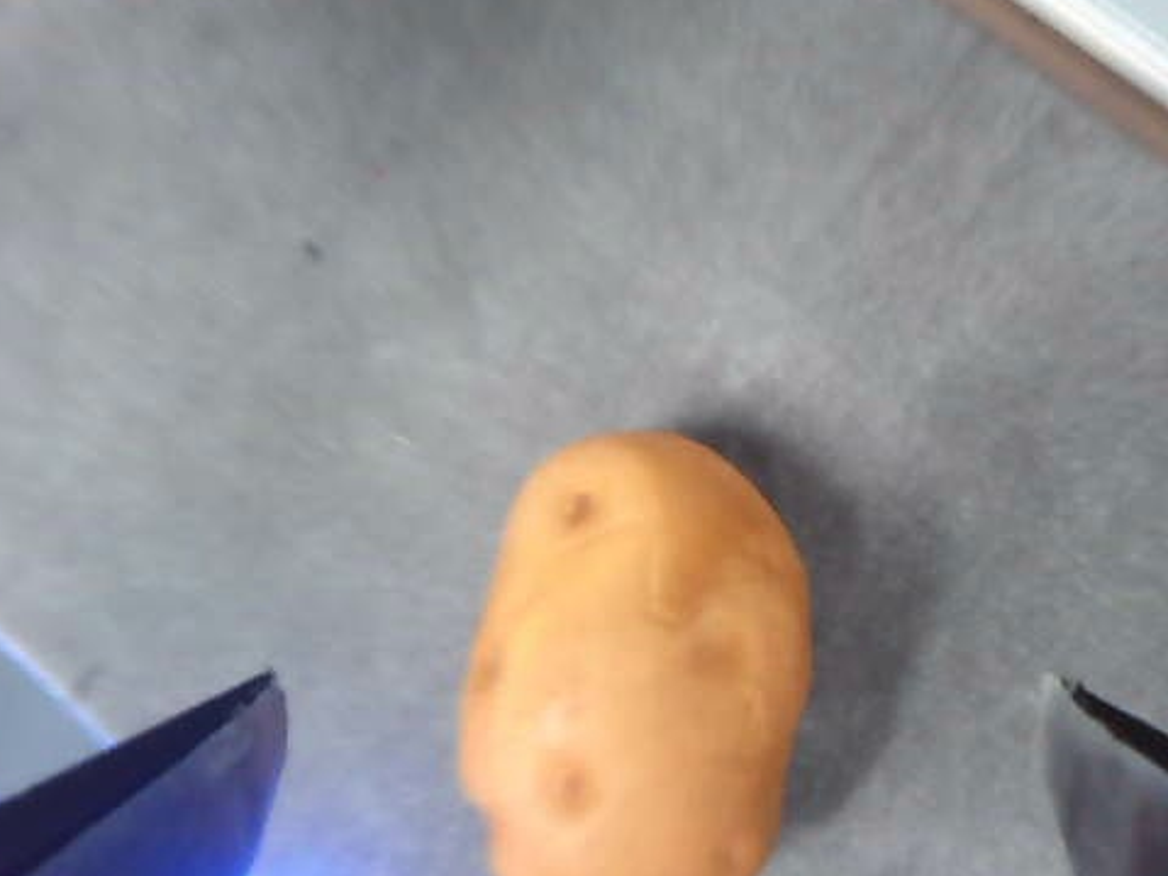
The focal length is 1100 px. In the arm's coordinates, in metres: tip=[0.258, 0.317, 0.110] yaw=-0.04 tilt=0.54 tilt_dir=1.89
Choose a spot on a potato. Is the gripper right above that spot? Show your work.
Potato: at (635, 686)
Spot straight below the gripper: (741, 686)
Error right in the picture ≈ -0.017 m
Error up in the picture ≈ -0.001 m
Picture right, in the arm's axes = (cos(yaw), sin(yaw)) = (cos(-0.04), sin(-0.04)) = (0.999, -0.040)
Picture up, in the arm's axes = (-sin(yaw), cos(yaw)) = (0.040, 0.999)
Move = error right · picture right + error up · picture up = -0.017 · (0.999, -0.040) + (-0.001) · (0.040, 0.999) = (-0.017, 0.000) m
New position = tip + move = (0.258, 0.317) + (-0.017, 0.000) = (0.241, 0.317) m
Length of the move = √((-0.017)² + 0.000²) = 0.017 m
Lined up (within 0.02 m)? 0.017 < 0.02, so yes
